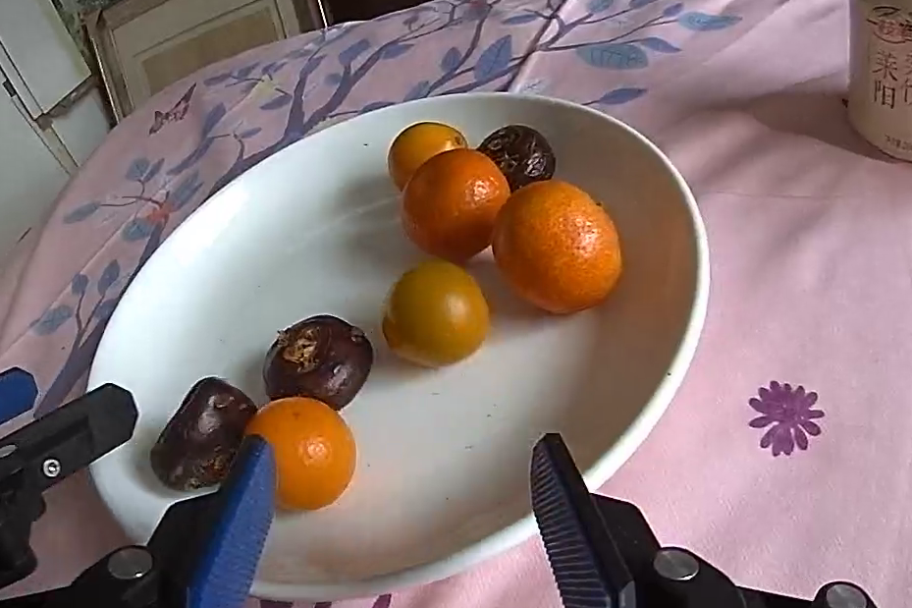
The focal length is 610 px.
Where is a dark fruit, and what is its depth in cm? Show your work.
Location: (323, 359)
Edge pixels: (267, 351), (370, 368)
Span in pixels = sqrt((370 - 267)^2 + (368 - 351)^2) = 104 px
Physical span ≈ 3.9 cm
Distance from the camera = focal length * physical span / span in pixels = 610 * 3.9 / 104 = 22.9 cm
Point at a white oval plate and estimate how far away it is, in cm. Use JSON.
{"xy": [301, 235], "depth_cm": 31.0}
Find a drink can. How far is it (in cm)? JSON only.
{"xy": [890, 18], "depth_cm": 16.8}
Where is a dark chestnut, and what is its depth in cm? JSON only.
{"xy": [519, 150], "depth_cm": 25.7}
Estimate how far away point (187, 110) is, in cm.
54.7
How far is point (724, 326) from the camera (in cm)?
19.2
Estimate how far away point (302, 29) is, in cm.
109.3
